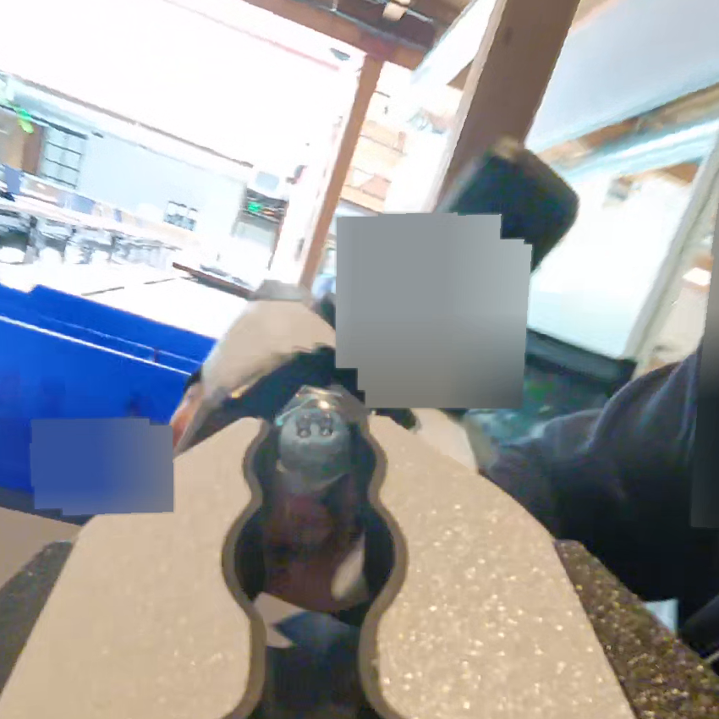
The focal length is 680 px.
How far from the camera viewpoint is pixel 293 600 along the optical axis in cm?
23.8

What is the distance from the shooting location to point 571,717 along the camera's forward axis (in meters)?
0.065

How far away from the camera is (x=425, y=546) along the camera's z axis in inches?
3.53

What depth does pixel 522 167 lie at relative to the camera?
0.845ft

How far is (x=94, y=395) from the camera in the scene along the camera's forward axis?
1.295 ft

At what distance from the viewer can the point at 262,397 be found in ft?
0.561
